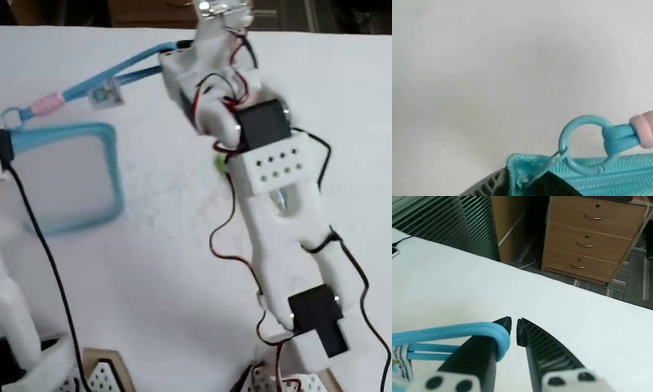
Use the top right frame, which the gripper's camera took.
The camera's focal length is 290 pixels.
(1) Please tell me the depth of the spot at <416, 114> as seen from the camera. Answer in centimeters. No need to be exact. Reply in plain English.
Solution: Looking through the camera, the spot at <416, 114> is about 29 centimeters away.
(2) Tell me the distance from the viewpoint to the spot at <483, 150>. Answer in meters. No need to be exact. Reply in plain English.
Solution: Measured from the camera, the spot at <483, 150> is 0.29 meters away.
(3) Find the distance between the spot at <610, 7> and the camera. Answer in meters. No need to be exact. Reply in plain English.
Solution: The depth of the spot at <610, 7> is 0.29 meters.
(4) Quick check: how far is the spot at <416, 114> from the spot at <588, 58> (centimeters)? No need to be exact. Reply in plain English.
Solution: distance from the spot at <416, 114> to the spot at <588, 58> is roughly 18 centimeters
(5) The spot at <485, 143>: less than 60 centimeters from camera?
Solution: yes
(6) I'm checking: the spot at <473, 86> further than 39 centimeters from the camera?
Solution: no
